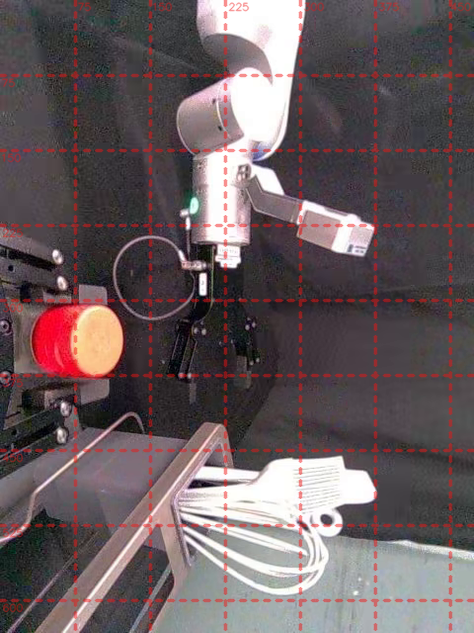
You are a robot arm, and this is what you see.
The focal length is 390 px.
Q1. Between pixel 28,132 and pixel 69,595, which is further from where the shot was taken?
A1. pixel 28,132

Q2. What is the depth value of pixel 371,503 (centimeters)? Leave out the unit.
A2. 78

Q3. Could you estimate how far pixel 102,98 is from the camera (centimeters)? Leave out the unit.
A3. 40

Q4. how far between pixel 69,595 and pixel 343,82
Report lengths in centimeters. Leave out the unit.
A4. 78

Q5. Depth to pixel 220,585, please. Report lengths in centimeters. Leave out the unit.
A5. 76

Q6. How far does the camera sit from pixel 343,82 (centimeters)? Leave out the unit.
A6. 67

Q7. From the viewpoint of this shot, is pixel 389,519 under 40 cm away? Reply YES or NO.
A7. NO.

